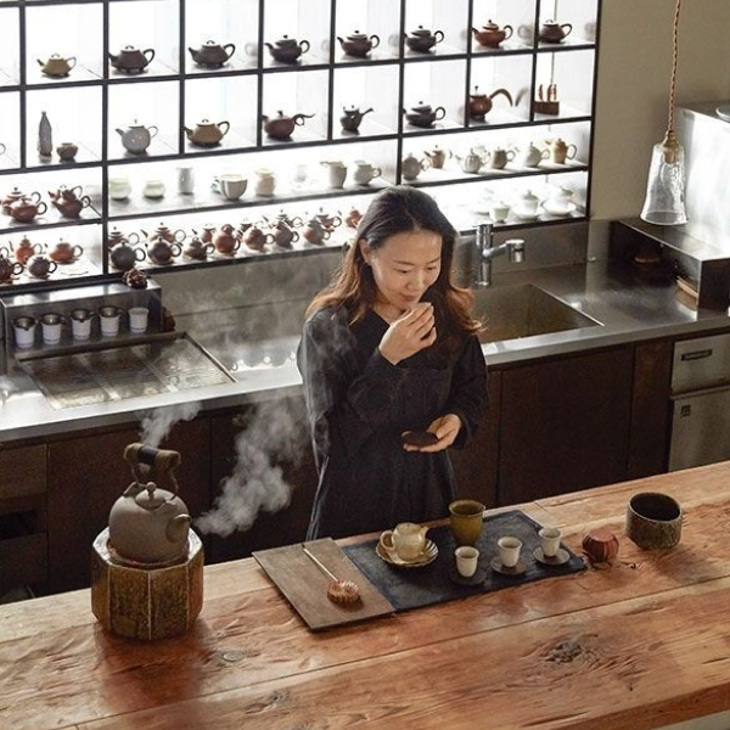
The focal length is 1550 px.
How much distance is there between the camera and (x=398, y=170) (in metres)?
5.77

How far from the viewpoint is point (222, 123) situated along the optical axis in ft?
17.7

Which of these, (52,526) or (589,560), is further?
(52,526)

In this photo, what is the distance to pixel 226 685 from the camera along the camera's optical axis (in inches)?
125

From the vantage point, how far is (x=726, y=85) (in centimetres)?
629

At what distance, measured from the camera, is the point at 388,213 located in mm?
3967

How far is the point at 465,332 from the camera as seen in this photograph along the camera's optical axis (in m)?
4.14

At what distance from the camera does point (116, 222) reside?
216 inches

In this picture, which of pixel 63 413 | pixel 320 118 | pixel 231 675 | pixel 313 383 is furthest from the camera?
pixel 320 118

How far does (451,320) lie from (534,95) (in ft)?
6.91

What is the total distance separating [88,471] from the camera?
4707 mm

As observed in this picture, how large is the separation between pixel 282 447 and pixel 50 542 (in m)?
0.80

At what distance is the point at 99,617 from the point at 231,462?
1.59m

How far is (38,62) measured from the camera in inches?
200

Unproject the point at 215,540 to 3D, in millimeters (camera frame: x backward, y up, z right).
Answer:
(-5020, -568, -482)

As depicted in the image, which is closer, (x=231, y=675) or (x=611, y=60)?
(x=231, y=675)

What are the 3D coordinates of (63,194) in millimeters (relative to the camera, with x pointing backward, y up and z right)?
(-5184, 570, -1005)

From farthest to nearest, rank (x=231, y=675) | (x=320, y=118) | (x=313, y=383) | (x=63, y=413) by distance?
(x=320, y=118) > (x=63, y=413) > (x=313, y=383) > (x=231, y=675)

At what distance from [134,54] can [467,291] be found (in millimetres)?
1620

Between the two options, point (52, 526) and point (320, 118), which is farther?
point (320, 118)

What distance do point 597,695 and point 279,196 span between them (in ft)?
9.29

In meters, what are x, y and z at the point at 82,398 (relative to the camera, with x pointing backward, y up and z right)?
(-4.83, -0.10, -0.88)

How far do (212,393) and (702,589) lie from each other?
1.83 m
